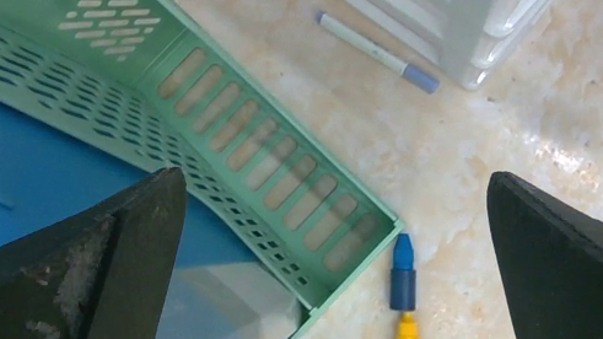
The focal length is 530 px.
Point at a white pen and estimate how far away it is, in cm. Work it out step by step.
Location: (404, 68)
Edge pixels: (317, 14), (436, 88)
Span in the image = √((436 − 317)² + (88 − 14)²) = 140 px
Real span ≈ 12.1 cm
Distance from the camera = focal length × real span ÷ span in the image = 530 × 12.1 ÷ 140 = 45.8 cm
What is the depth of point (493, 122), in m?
0.44
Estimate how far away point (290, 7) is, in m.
0.48
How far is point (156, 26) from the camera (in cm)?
44.2
